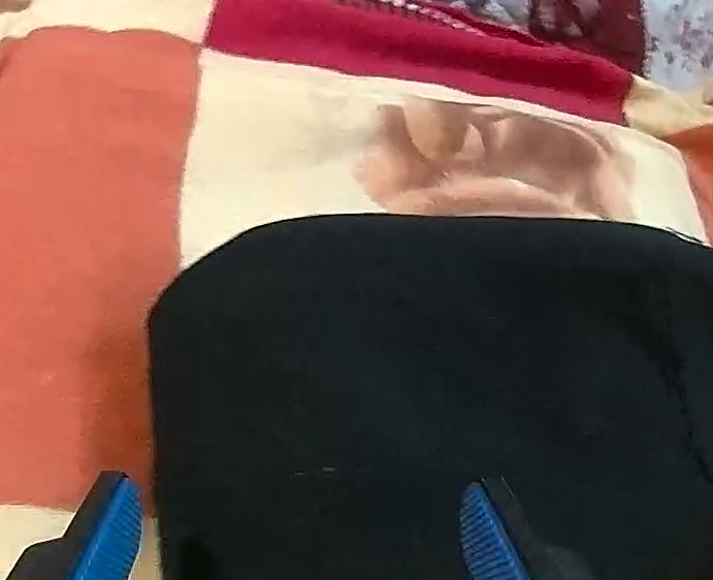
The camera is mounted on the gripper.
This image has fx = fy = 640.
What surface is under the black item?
A patchwork-style cloth or blanket

I want to know how far the point at [462, 445] is from the camera.
15.9 cm

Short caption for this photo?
Black fabric on a color-block cloth

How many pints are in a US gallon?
There are 8 pints in a US gallon.

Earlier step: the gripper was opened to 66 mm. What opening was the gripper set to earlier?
66 mm

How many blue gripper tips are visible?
Two

